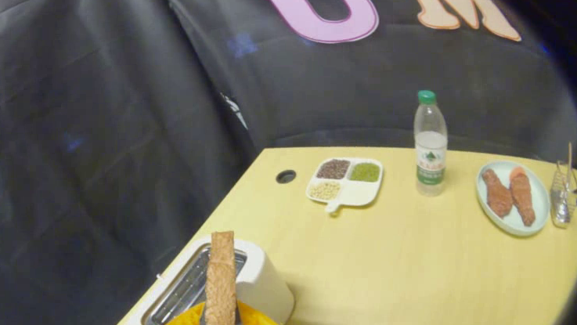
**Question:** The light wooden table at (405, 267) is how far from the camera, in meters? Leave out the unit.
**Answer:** 0.34

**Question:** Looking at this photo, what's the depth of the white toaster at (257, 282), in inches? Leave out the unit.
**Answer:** 9

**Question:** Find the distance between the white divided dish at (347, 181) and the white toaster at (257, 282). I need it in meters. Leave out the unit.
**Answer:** 0.36

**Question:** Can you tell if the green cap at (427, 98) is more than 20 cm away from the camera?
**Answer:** Yes.

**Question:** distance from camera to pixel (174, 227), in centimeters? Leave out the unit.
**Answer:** 76

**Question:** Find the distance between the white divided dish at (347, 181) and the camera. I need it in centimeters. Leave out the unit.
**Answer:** 55

